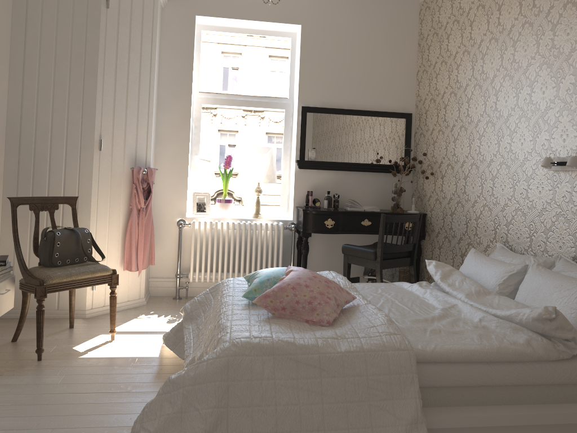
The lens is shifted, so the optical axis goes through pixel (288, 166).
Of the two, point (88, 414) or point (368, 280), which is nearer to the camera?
point (88, 414)

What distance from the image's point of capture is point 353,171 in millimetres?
4605

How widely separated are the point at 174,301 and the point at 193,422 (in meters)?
2.68

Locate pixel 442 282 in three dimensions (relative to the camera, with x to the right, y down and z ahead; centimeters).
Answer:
(86, 65, 278)

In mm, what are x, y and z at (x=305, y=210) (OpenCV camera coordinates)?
(144, 366, 4173)

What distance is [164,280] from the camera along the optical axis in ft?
14.2

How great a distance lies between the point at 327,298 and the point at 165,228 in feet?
8.46

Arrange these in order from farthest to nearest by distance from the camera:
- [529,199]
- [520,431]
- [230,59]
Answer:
1. [230,59]
2. [529,199]
3. [520,431]

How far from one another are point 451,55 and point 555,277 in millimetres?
2237

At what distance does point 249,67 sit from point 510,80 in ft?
7.92

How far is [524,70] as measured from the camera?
305cm

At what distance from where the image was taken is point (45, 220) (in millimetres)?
3594

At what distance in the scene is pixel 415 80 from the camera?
4704 mm

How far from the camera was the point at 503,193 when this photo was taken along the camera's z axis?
126 inches

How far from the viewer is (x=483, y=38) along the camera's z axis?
355 centimetres

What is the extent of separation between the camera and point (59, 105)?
11.8 feet

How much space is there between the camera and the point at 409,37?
4699 millimetres

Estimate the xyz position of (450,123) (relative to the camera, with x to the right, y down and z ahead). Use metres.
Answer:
(1.30, -0.34, 3.98)

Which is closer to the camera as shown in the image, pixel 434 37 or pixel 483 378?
pixel 483 378

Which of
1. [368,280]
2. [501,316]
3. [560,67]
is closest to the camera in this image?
[501,316]

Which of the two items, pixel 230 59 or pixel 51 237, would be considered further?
pixel 230 59

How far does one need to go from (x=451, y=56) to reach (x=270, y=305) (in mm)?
2796

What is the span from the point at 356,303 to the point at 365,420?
66 centimetres
